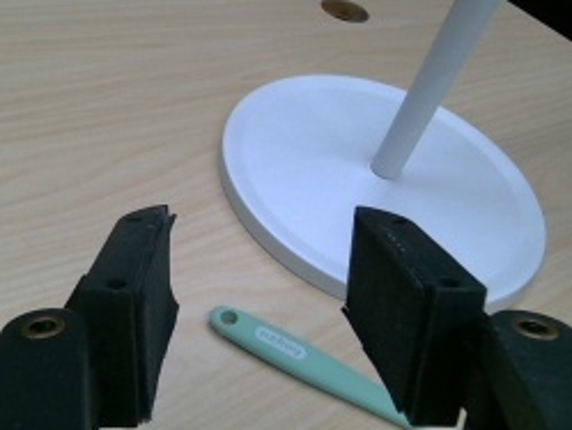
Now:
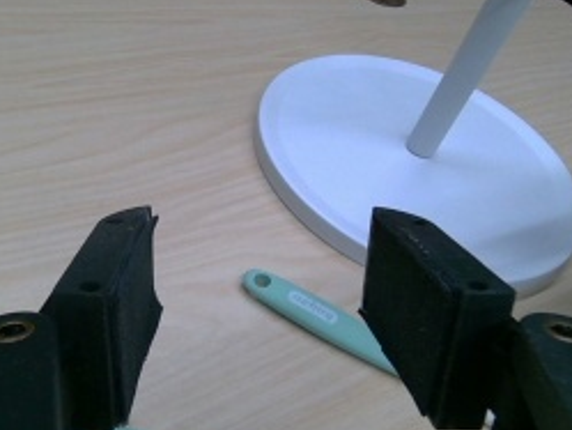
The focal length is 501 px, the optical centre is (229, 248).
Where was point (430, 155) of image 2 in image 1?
[395, 176]
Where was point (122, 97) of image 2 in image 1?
[84, 129]
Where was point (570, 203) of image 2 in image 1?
[532, 218]
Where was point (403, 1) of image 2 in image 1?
[365, 16]
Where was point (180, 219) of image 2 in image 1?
hidden
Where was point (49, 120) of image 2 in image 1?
[8, 157]
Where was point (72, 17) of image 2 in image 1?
[31, 46]
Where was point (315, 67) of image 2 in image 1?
[279, 90]
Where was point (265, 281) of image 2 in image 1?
[232, 318]
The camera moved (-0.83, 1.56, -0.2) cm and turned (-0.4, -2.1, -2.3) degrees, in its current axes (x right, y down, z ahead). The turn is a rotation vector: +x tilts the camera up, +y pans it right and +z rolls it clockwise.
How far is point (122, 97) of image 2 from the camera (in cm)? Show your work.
In image 1: (84, 129)
Lens distortion: small
Without the rotation = (84, 129) rotated by (0.4, 2.1, 2.3) degrees = (108, 121)
Disparity in y = 121 - 97 = 24 px
Pixels from centre = 121 - 248 = -127 px
Depth = (focal length · move down - pixels from centre · move ahead) / disparity = (501 · 1.56 - (-127) · (-0.2)) / 24 = (781.56 - 25.4) / 24 = 756.16 / 24 = 31.5 cm
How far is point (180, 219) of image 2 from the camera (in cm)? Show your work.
In image 1: hidden, so can't triangulate
Estimated depth ≈ 25.6 cm
